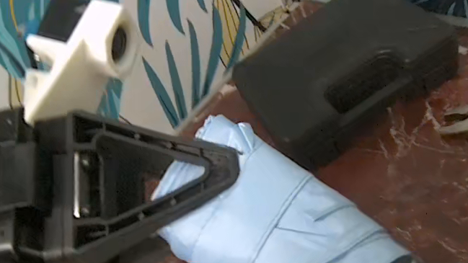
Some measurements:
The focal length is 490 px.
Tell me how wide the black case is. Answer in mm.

Approx. 231 millimeters.

